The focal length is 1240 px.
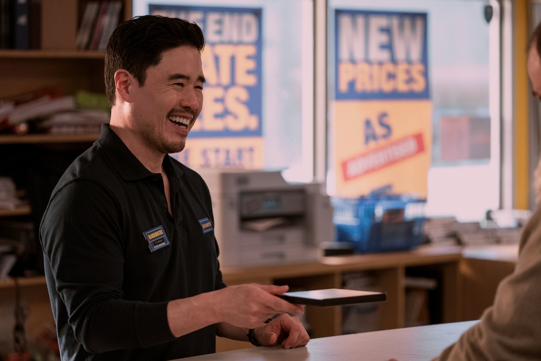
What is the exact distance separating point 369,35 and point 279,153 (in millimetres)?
990

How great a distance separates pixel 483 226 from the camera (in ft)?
25.9

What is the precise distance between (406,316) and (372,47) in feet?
5.78

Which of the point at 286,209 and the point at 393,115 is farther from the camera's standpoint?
the point at 393,115

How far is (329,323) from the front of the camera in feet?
20.6

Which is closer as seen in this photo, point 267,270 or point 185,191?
point 185,191

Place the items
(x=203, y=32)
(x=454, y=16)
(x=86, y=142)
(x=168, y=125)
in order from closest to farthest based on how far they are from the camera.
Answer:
(x=168, y=125)
(x=86, y=142)
(x=203, y=32)
(x=454, y=16)

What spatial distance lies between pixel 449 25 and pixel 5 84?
137 inches

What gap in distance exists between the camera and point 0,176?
5598 mm

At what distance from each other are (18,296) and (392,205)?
2138 mm

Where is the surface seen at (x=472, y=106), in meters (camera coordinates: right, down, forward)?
(1.40, -0.51, 8.65)

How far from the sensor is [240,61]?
285 inches

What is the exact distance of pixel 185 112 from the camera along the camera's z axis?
10.3 ft

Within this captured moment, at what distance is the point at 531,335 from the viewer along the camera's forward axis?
1.77 m

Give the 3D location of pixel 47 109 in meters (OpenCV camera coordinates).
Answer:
(-1.00, -0.32, 5.55)

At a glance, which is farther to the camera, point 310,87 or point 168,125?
point 310,87

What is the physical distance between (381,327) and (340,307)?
388 mm

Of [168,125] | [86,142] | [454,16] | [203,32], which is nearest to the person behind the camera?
[168,125]

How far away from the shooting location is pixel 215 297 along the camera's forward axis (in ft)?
8.43

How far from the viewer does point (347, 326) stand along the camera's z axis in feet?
22.1

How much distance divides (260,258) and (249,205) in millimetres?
279

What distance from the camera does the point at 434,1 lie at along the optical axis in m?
8.23

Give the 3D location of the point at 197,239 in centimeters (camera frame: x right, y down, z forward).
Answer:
(-19, 15, 313)
